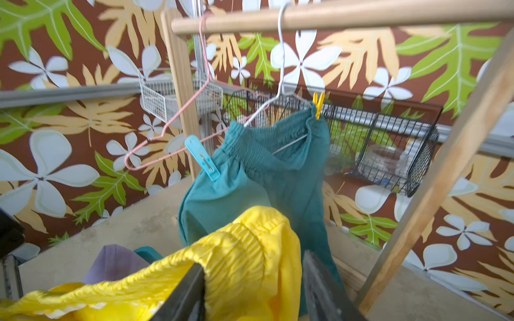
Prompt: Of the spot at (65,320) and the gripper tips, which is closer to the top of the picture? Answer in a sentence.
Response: The gripper tips are nearer the top of the picture than the spot at (65,320).

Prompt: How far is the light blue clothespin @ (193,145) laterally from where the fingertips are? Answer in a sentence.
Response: The horizontal offset in the image from the tool tip to the light blue clothespin @ (193,145) is 7.0 cm to the left.

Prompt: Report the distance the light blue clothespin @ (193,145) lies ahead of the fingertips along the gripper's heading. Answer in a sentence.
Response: The remaining forward travel before the fingers are even with the light blue clothespin @ (193,145) is 12.1 cm.

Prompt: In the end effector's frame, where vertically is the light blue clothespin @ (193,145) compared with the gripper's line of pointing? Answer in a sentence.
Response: To bring the jaws onto the light blue clothespin @ (193,145) vertically in the wrist view, the gripper should travel 1.3 cm up.

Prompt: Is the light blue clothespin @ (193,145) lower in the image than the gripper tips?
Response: No.

